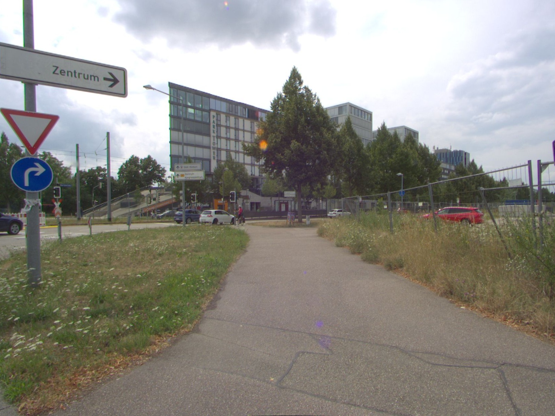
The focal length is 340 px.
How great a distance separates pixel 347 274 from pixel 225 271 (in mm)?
2801

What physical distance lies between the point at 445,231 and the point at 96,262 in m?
8.37

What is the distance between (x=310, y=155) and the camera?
97.7 feet

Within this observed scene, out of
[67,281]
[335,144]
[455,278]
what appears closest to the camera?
[455,278]

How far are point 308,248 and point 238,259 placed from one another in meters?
3.12

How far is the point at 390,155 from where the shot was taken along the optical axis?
156 ft

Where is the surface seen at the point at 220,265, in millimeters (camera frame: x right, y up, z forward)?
(-1409, -1368, 8463)

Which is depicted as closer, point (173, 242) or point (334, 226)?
point (173, 242)

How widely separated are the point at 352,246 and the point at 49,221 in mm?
24804

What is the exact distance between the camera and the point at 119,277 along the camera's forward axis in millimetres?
6879

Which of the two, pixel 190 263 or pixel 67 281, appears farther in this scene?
pixel 190 263

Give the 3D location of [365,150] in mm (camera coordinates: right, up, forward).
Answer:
(10754, 6784, 41466)

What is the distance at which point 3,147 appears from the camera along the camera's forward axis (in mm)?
50728

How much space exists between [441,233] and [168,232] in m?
16.0

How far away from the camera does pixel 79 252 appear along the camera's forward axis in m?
9.52

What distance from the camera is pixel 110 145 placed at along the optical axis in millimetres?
34537

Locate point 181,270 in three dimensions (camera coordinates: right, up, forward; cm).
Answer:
(-212, -135, 763)

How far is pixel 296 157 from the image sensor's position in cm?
3603

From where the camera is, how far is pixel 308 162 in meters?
30.0

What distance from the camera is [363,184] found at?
40.8 metres

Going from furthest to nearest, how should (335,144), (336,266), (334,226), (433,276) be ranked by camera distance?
(335,144) → (334,226) → (336,266) → (433,276)

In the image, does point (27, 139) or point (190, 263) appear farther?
point (190, 263)

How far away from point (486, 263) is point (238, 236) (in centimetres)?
1237
